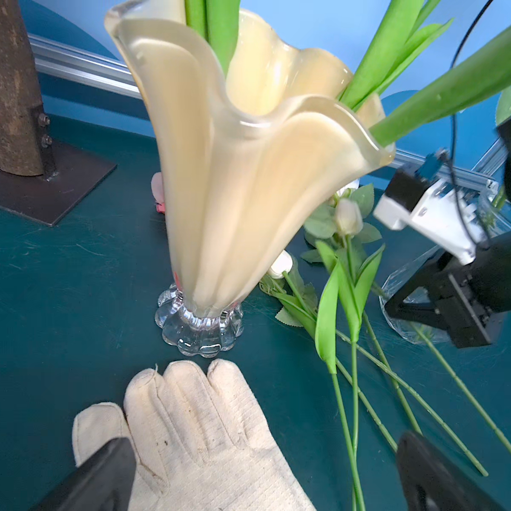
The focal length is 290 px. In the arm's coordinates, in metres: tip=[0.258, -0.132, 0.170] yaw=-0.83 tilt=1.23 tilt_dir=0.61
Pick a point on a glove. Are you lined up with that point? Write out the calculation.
Glove: at (211, 462)
Where the gripper would land if lowered vertically: (194, 496)
Gap right in the image ≈ 0.010 m
Gap up in the image ≈ 0.020 m
Image right, in the arm's axes = (cos(yaw), sin(yaw)) = (cos(-0.83), sin(-0.83)) = (0.675, -0.738)
Image up, in the arm's axes = (-sin(yaw), cos(yaw)) = (0.738, 0.675)
Move = gap right × image right + gap up × image up = 0.010 × (0.675, -0.738) + 0.020 × (0.738, 0.675) = (0.022, 0.006) m
Target = tip + move = (0.258, -0.132) + (0.022, 0.006) = (0.280, -0.126) m
Length of the move = √(0.022² + 0.006²) = 0.023 m
Lined up (within 0.02 m)? 0.023 ≥ 0.02, so no
